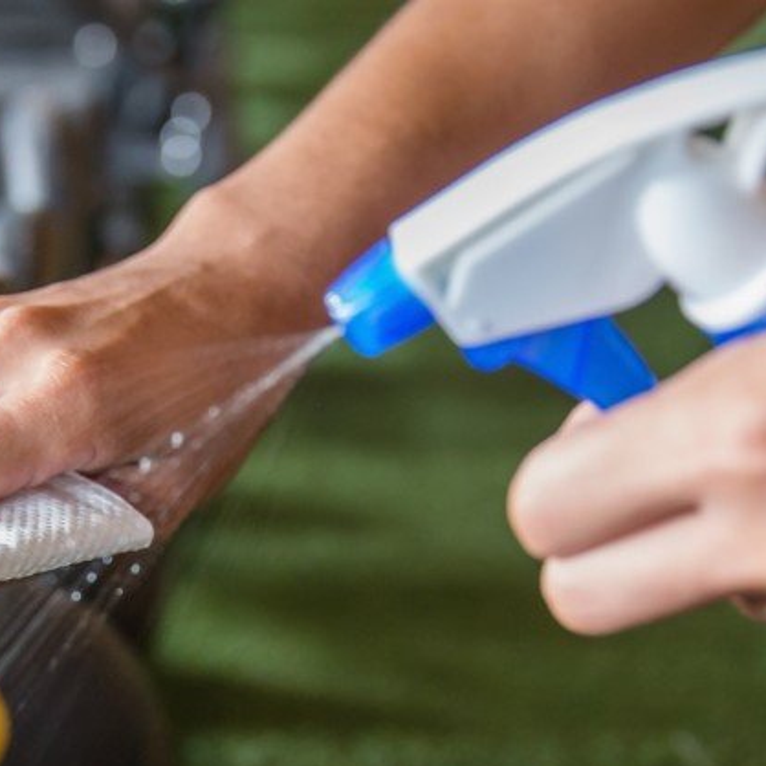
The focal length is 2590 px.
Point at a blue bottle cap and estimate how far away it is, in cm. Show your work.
Pixel: (376, 303)
Opposite edges: (356, 259), (394, 345)
Span in pixels = √((394 - 356)² + (345 - 259)²) = 94 px
True span ≈ 2.3 cm
Distance = focal length · true span / span in pixels = 2590 · 2.3 / 94 = 63.4 cm
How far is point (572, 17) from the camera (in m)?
0.87
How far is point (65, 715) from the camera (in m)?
0.86
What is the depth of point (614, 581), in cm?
60.9
